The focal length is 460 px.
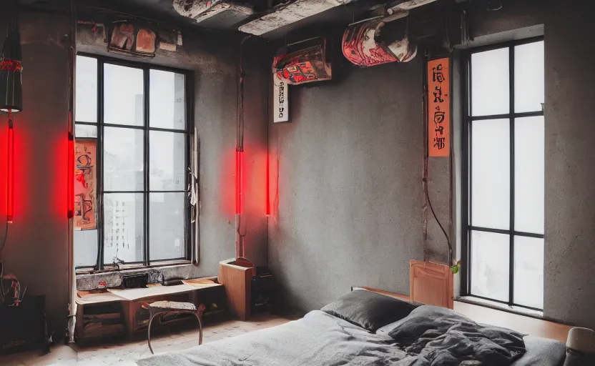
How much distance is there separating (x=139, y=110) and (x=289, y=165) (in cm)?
211

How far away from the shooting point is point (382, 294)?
15.2ft

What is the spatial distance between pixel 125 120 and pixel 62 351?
2.77 m

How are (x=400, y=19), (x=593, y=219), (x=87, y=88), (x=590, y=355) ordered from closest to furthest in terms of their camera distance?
1. (x=590, y=355)
2. (x=593, y=219)
3. (x=400, y=19)
4. (x=87, y=88)

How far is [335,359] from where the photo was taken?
333 cm

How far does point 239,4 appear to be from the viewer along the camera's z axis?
454 cm

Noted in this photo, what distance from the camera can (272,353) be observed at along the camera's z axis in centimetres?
351

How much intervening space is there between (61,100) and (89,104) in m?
0.47

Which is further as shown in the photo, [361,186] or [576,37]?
[361,186]

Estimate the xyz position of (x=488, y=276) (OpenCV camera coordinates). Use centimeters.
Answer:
(188, 92, 456)

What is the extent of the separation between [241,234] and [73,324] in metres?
2.37

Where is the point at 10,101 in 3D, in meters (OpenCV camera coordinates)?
(-2.70, -0.76, 4.35)

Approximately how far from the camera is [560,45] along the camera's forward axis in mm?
3855

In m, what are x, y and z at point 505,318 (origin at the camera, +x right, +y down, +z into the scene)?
(1.83, 1.19, 4.07)

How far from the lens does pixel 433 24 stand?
4664 mm

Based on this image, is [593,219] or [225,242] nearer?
[593,219]

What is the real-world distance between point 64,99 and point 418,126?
389 centimetres

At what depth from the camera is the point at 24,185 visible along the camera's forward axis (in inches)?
195

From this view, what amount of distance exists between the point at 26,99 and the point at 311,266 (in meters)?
3.87

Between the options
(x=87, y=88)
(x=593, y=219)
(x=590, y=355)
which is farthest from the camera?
(x=87, y=88)

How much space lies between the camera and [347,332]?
152 inches

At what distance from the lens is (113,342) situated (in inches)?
203

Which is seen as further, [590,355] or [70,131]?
[70,131]
